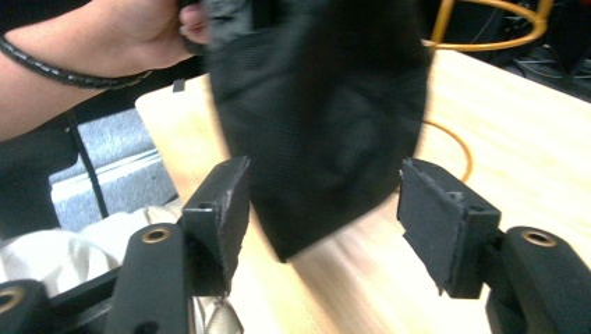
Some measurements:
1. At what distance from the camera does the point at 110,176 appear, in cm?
132
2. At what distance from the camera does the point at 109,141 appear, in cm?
149
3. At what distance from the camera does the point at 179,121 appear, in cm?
49
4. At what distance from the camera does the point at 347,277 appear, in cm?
29
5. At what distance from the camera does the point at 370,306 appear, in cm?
27
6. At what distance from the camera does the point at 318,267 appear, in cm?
30
